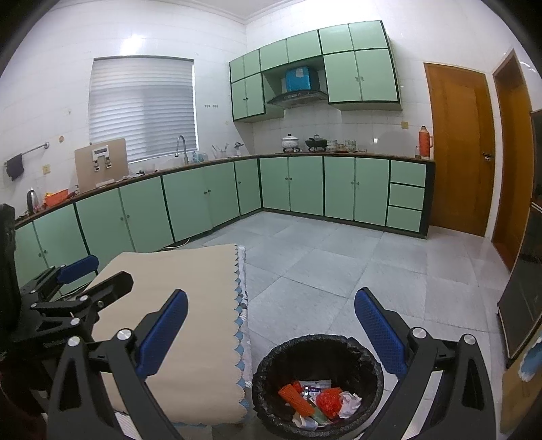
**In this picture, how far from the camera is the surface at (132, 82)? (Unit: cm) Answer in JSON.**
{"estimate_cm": 153.4}

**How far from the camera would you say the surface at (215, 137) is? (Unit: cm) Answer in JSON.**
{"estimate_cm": 270.8}

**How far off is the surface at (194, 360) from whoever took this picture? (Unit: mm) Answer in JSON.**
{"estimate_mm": 295}

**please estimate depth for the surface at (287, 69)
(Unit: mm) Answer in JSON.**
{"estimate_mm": 2205}

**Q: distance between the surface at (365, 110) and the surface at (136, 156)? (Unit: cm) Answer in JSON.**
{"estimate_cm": 279.7}

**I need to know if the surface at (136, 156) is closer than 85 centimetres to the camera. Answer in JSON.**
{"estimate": false}

